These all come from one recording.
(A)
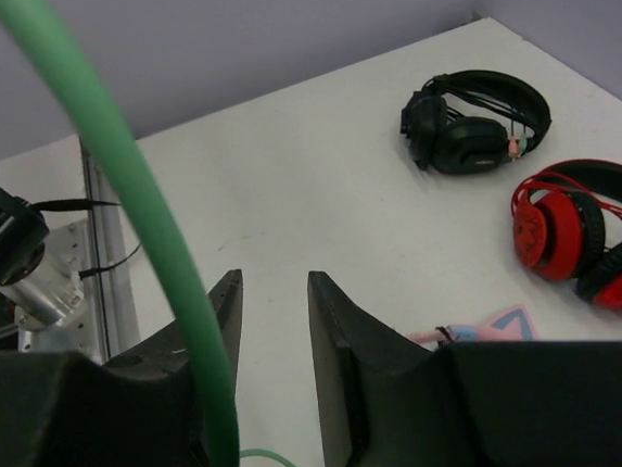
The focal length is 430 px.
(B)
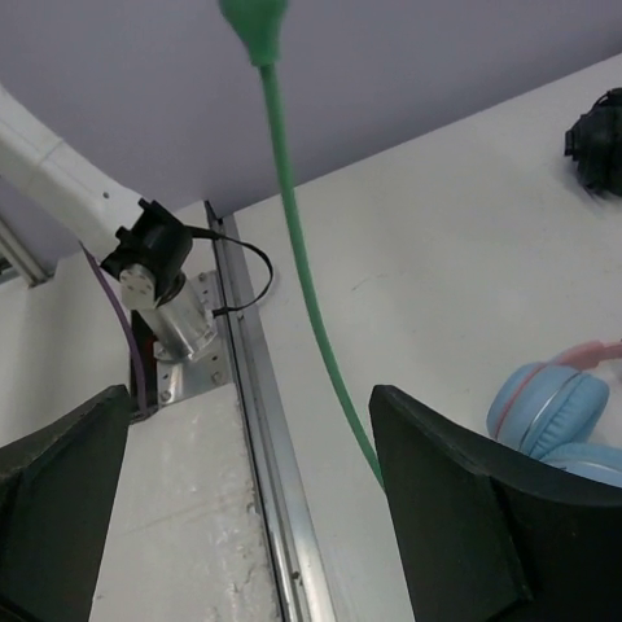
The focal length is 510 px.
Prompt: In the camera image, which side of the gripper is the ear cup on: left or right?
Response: Right

